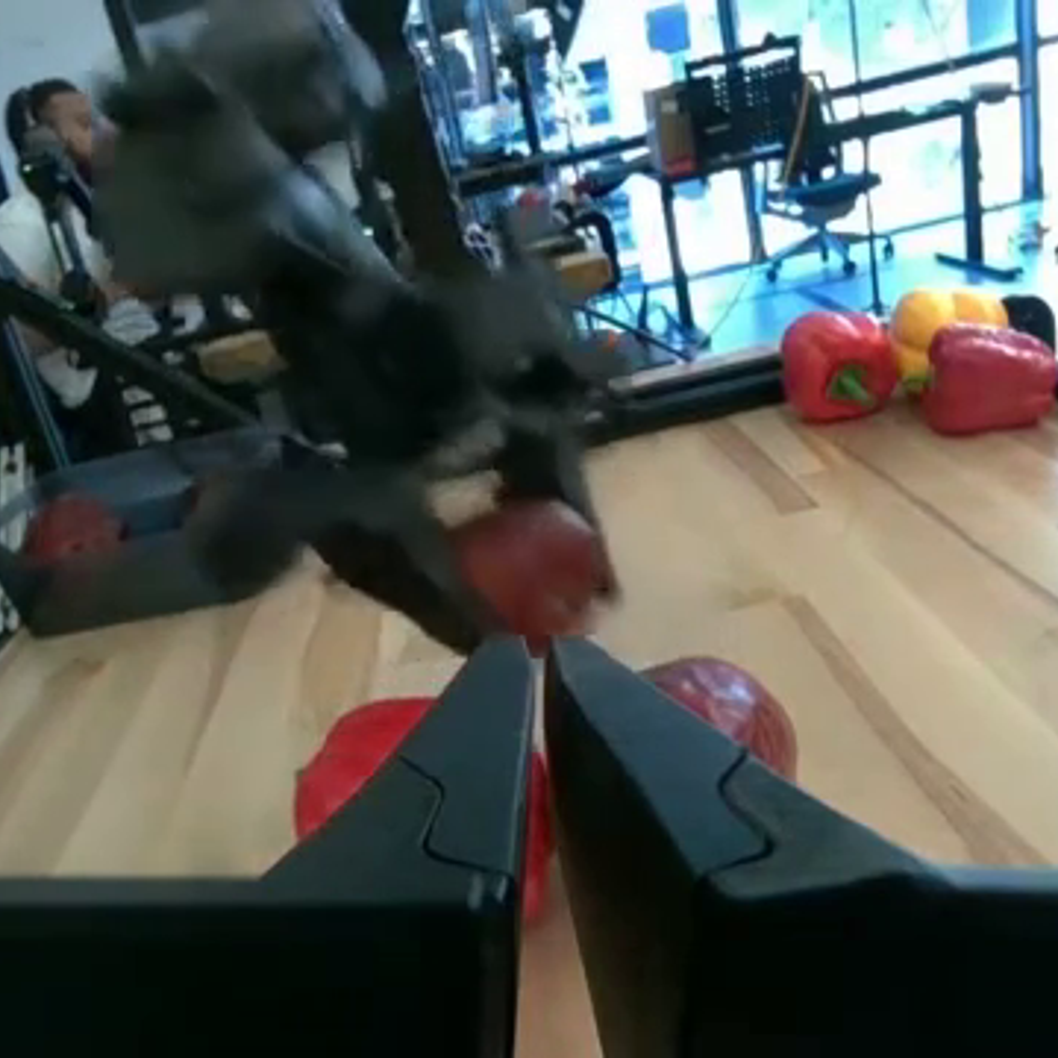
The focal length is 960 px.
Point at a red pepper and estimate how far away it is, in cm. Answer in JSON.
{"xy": [991, 365], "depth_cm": 59.3}
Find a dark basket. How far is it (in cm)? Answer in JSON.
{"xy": [77, 592], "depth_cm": 63.5}
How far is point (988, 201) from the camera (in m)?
4.09
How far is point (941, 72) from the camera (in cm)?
382.2
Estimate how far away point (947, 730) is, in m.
0.36
